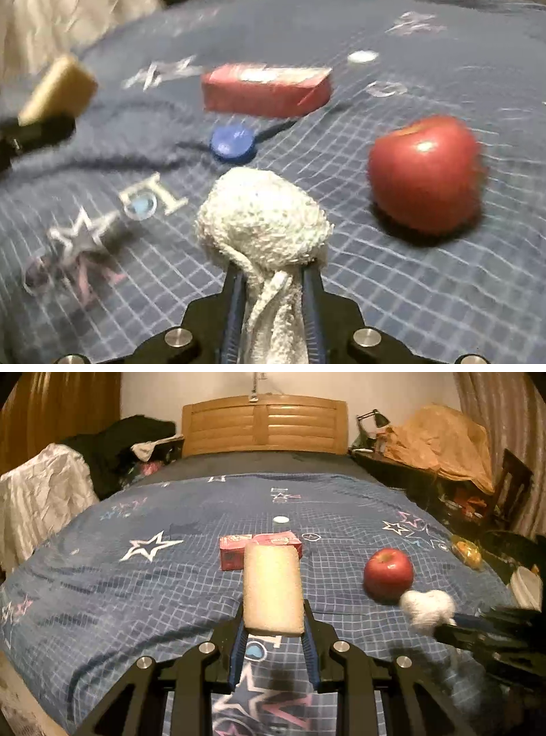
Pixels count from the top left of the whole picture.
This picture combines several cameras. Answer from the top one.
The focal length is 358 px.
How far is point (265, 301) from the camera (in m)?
0.11
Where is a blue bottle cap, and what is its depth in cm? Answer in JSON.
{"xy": [233, 144], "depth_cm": 31.2}
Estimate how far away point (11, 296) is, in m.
0.21
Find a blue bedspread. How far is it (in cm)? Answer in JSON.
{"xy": [534, 276], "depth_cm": 16.1}
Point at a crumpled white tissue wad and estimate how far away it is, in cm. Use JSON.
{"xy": [265, 224], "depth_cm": 11.5}
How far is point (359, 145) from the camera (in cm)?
29.6
